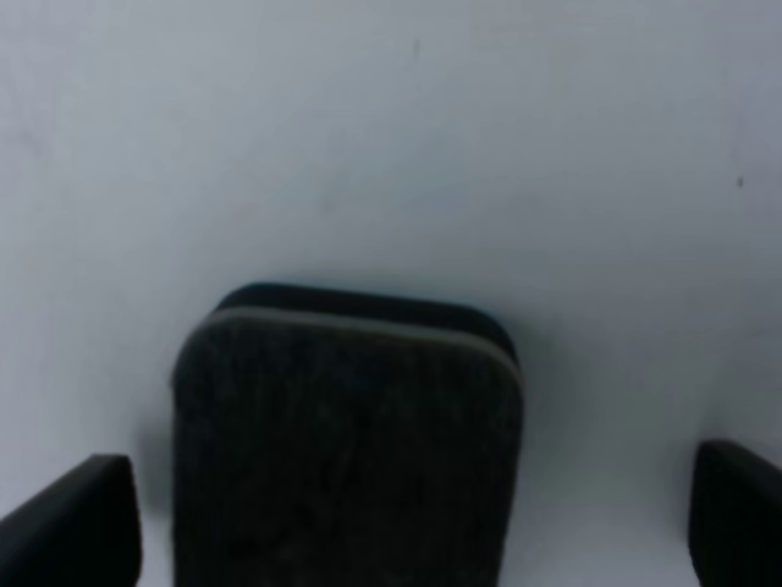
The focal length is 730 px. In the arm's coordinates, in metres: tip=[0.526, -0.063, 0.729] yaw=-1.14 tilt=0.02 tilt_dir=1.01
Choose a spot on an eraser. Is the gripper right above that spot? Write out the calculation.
Eraser: pixel (348, 440)
Spot straight below the gripper: (416, 487)
Gap right in the picture ≈ -0.010 m
Gap up in the picture ≈ 0.014 m
Picture right, in the arm's axes = (cos(yaw), sin(yaw)) = (cos(-1.14), sin(-1.14)) = (0.418, -0.909)
Picture up, in the arm's axes = (-sin(yaw), cos(yaw)) = (0.909, 0.418)
Move = gap right × picture right + gap up × picture up = -0.010 × (0.418, -0.909) + 0.014 × (0.909, 0.418) = (0.009, 0.015) m
New position = tip + move = (0.526, -0.063) + (0.009, 0.015) = (0.535, -0.048) m
Length of the move = √(0.009² + 0.015²) = 0.017 m
Lined up (within 0.02 m)? 0.017 < 0.02, so yes
